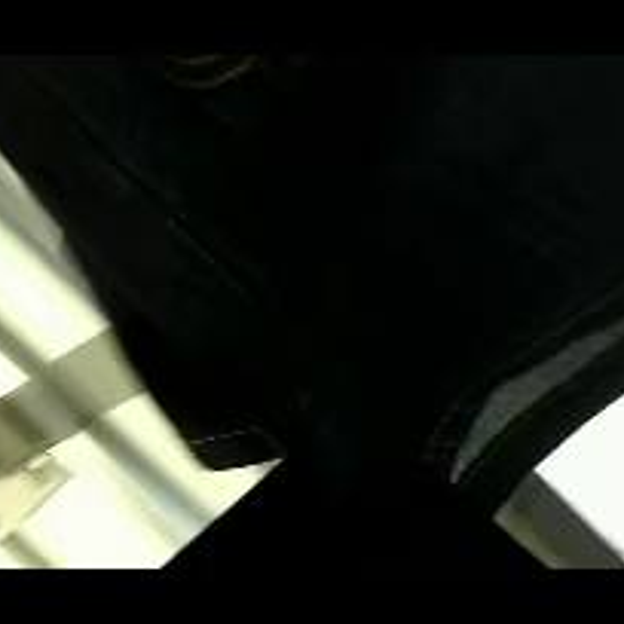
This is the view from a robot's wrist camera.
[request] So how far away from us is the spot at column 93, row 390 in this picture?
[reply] Around 13.6 inches.
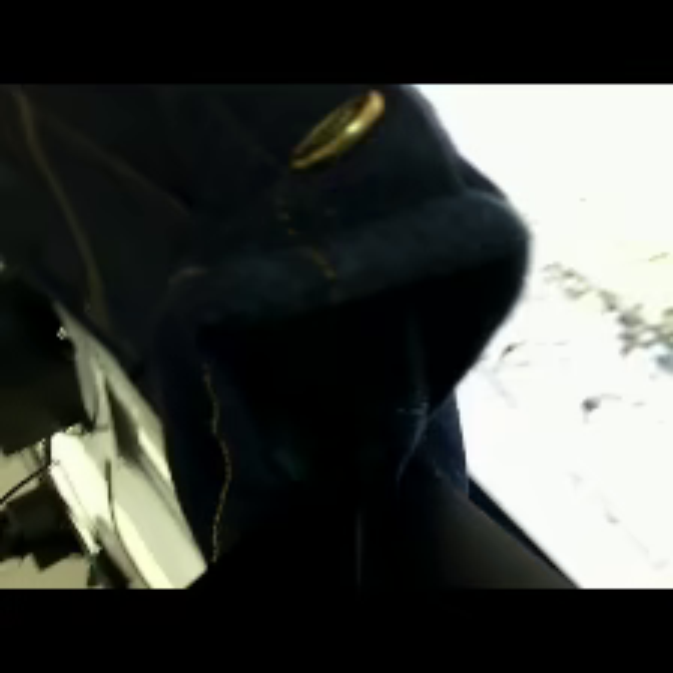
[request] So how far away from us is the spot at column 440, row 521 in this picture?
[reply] Around 4.6 inches.
